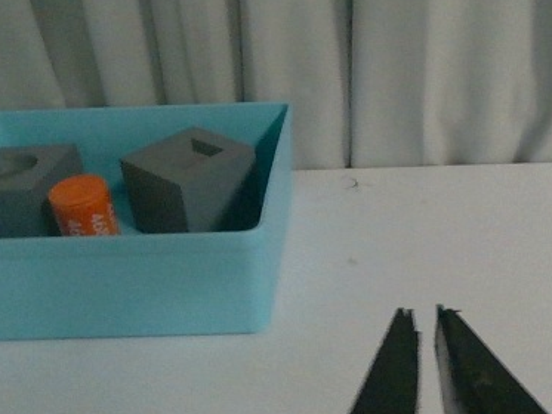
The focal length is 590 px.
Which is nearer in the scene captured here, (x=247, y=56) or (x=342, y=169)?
(x=247, y=56)

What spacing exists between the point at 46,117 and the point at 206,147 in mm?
188

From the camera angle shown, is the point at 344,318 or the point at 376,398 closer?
the point at 376,398

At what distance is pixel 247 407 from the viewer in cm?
41.6

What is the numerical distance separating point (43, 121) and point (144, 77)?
0.113m

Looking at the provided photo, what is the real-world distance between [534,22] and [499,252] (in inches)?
9.66

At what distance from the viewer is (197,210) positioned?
536mm

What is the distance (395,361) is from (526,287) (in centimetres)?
45.4

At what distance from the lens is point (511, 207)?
1.939ft

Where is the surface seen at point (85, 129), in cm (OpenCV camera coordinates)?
(-19.9, -8.2, 64.8)

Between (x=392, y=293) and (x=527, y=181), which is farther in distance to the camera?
(x=527, y=181)

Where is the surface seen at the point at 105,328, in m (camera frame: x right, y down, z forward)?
(-0.130, 0.095, 0.480)

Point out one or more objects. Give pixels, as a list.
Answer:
- box (86, 287)

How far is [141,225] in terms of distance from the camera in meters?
0.597

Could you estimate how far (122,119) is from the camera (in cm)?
63.7

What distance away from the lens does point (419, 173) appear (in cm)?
66.5

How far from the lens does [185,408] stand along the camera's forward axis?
0.422m

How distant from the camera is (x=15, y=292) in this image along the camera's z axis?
0.461m
